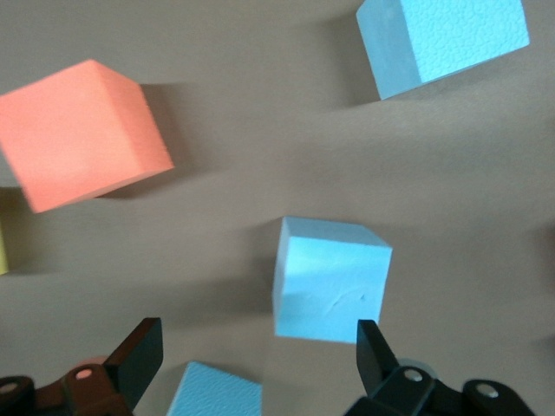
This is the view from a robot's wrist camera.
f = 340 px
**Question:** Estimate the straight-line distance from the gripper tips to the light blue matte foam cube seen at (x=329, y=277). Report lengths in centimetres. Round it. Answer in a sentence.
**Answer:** The light blue matte foam cube seen at (x=329, y=277) lies roughly 6 cm from the fingertips.

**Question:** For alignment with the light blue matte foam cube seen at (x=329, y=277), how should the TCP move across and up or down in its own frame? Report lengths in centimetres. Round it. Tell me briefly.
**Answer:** You'd move 4 cm right and 2 cm up.

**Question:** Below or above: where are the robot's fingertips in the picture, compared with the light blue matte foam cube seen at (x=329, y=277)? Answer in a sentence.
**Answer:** In the picture, the robot's fingertips are below the light blue matte foam cube seen at (x=329, y=277).

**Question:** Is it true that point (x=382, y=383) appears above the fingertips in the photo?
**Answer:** No.

